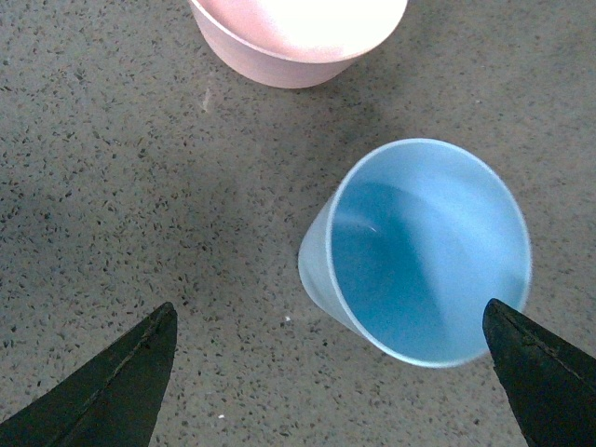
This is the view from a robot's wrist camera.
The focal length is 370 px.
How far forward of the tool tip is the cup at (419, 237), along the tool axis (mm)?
74 mm forward.
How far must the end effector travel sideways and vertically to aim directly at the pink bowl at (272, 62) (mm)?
21 mm left and 50 mm up, roughly.
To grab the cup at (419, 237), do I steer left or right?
Right, no doubt.
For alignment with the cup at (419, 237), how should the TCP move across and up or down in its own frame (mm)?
In the end effector's frame, pointing the fingers straight at the cup at (419, 237) calls for a shift of 49 mm right and 22 mm down.
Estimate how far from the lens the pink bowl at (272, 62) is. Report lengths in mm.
The camera is 174 mm from the pink bowl at (272, 62).
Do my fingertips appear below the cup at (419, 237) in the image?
Yes.
